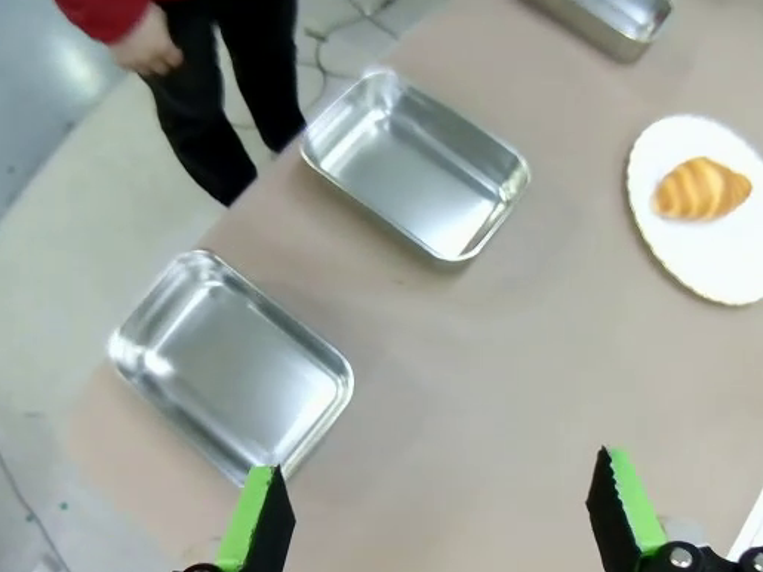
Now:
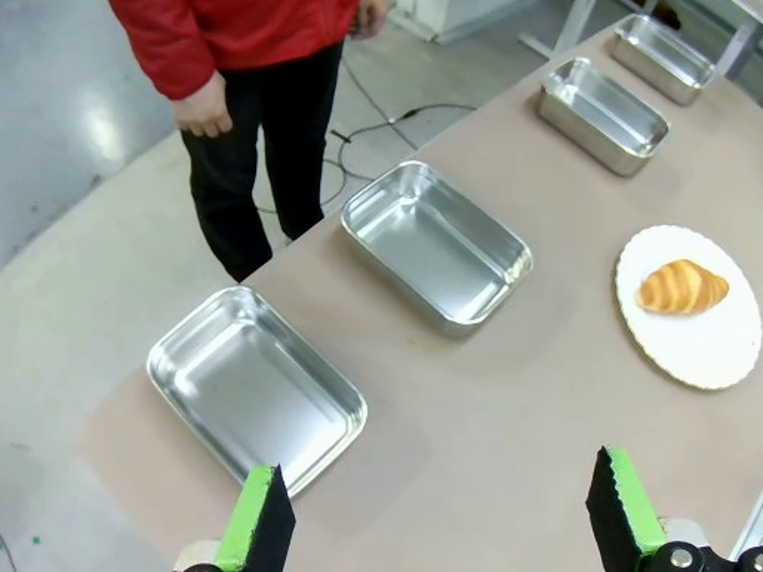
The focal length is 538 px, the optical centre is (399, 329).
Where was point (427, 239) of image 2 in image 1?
[407, 156]
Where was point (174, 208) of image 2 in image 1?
[151, 140]
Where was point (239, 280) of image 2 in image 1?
[227, 205]
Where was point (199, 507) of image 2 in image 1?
[191, 495]
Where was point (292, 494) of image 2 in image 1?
[287, 476]
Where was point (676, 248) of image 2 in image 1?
[691, 143]
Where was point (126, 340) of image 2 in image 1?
[121, 285]
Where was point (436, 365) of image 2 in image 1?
[429, 304]
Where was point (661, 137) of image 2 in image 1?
[664, 15]
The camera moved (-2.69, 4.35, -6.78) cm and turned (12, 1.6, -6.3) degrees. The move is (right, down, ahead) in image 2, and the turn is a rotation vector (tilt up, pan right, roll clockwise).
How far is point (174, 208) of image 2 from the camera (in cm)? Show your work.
Same point in image 1: (151, 140)
Lens distortion: too large to triangulate
Depth by eye ≈ 163.3 cm
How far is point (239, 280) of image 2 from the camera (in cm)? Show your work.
Same point in image 1: (227, 205)
Lens distortion: too large to triangulate
Depth by eye ≈ 147.1 cm
